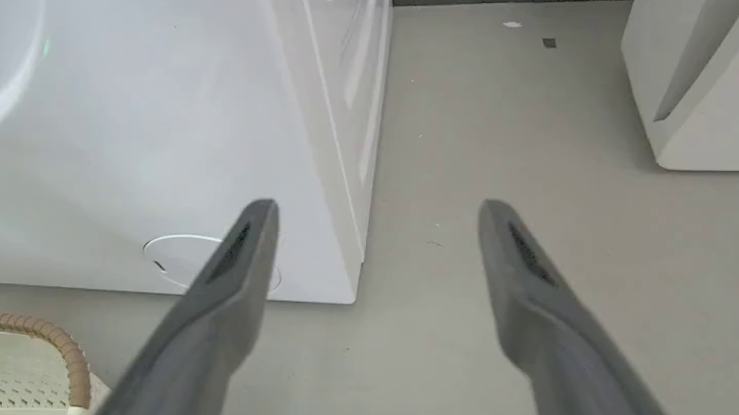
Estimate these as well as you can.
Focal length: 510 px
Let me check the distance from point (x=129, y=25) to the round cover seen at (x=179, y=257). Answer in cm. -> About 23.5 cm.
In terms of distance from the camera, by what margin does point (x=340, y=380) exceed point (x=303, y=123) in cm? -> About 18.1 cm.
Estimate the true distance between point (x=397, y=229) and point (x=545, y=136). Answer in cm. -> About 21.9 cm.
Depth to the round cover seen at (x=179, y=257), please. Answer in cm. -> About 42.2 cm.
Estimate the distance between the camera and point (x=129, y=25). Answer in cm. -> About 23.0 cm.
What's the spatial distance between point (x=696, y=353) and point (x=571, y=119) in cm? -> About 29.4 cm.
Point (x=696, y=353) closer than 73 cm to the lens? -> Yep.
